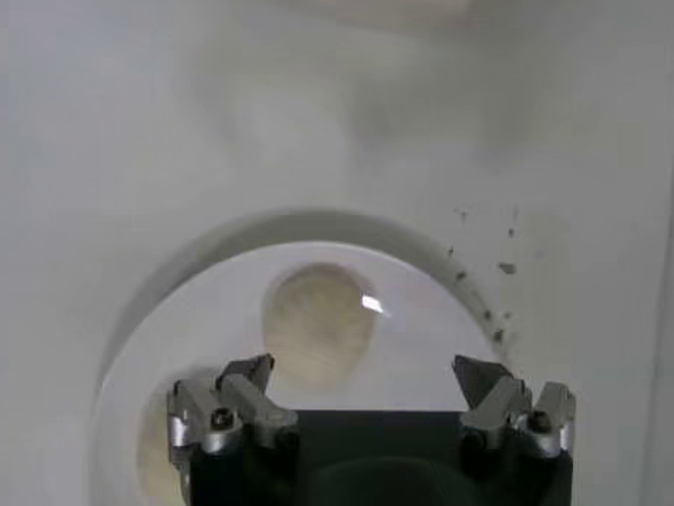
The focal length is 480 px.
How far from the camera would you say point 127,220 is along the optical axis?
1.159 feet

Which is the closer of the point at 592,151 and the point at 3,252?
the point at 3,252

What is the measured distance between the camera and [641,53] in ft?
1.338

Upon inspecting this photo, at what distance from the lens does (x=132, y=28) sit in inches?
13.71

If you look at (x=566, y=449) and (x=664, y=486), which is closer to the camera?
(x=566, y=449)

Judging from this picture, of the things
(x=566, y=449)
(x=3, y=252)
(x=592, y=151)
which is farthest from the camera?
(x=592, y=151)

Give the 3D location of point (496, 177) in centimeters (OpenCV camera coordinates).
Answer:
(13.2, -6.2, 39.4)

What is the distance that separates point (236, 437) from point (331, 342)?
0.773 ft

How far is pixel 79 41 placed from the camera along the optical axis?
343 mm

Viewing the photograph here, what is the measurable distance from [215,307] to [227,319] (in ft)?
0.043

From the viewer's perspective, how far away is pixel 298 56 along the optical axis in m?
0.366

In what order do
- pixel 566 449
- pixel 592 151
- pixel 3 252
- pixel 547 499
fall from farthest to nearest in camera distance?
pixel 592 151, pixel 3 252, pixel 566 449, pixel 547 499

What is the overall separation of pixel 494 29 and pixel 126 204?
1.055 ft

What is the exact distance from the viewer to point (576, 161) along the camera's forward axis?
1.323 ft

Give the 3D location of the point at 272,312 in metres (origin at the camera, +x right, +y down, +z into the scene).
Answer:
(-0.048, 0.044, 0.360)

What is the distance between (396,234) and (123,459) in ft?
0.860

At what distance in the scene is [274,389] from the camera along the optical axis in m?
0.366

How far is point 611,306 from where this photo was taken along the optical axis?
41.3cm

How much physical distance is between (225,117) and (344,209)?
11.3 cm

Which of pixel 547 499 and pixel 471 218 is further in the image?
pixel 471 218

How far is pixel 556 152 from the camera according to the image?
40.0cm

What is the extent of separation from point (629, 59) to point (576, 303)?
21.5cm

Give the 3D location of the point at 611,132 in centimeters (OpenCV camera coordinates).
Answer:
(23.6, -10.4, 40.7)
